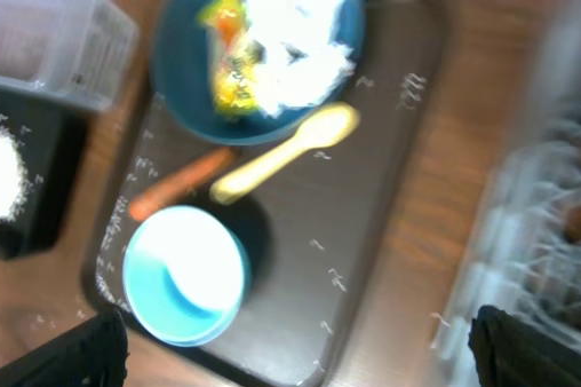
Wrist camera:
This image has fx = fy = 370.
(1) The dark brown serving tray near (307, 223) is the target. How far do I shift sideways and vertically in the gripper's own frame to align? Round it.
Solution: 1cm right, 9cm down
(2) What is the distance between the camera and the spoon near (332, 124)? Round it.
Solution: 35cm
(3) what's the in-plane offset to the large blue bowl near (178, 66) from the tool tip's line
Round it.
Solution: 12cm left, 4cm up
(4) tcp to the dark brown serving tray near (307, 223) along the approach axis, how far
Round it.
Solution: 24cm
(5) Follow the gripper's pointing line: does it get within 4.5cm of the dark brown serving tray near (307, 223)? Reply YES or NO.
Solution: NO
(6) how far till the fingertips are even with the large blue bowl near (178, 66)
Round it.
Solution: 33cm
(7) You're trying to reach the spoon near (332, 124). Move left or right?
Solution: Right
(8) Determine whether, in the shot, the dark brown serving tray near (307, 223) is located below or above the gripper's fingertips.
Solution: Above
